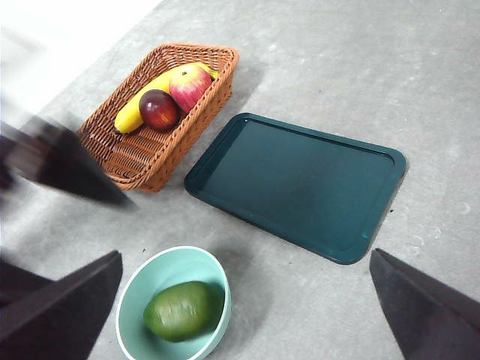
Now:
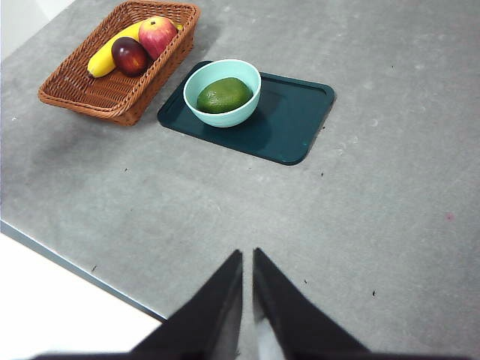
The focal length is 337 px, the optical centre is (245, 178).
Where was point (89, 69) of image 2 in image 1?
[116, 125]
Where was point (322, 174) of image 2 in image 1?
hidden
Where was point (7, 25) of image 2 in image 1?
[45, 71]
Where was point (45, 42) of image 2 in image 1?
[83, 88]
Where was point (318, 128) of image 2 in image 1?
[384, 212]
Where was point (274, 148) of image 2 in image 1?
[322, 238]
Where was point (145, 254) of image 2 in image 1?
out of view
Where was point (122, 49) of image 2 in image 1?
[150, 104]
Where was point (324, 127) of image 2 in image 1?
[392, 210]
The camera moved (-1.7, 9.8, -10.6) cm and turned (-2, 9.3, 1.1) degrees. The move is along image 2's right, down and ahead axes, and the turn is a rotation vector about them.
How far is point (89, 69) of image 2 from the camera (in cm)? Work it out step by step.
Match in image 1: (116, 125)
Lens distortion: small
Corrected for the turn = (116, 125) rotated by (2, -9.3, -1.1) degrees = (46, 111)
Shift in x = 46 - 89 = -43 px
Pixels from centre = 46 - 245 = -199 px
Depth = (focal length × move right - pixels from centre × move ahead) / shift = (337 × (-1.7) - (-199) × (-10.6)) / (-43) = (-572.9 - 2109.4) / (-43) = -2682.3 / (-43) = 62.4 cm
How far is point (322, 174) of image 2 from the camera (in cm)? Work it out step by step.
Match in image 1: hidden, so can't triangulate
Estimated depth ≈ 47.1 cm
